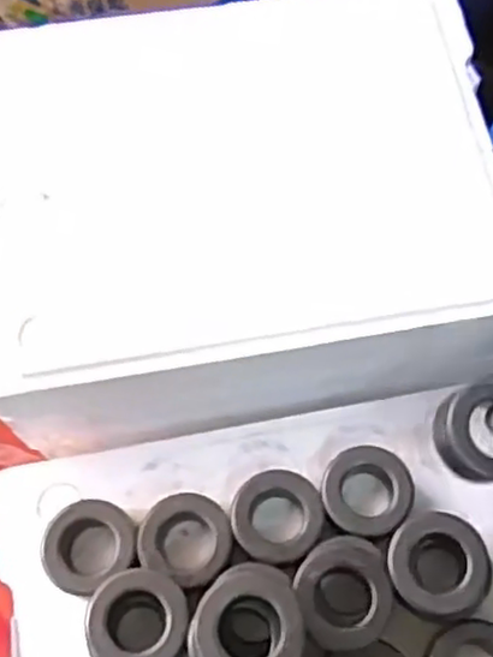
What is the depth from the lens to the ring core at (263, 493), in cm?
53.9
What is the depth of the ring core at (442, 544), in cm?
50.1
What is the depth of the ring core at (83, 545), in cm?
53.3
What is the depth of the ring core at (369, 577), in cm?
49.3
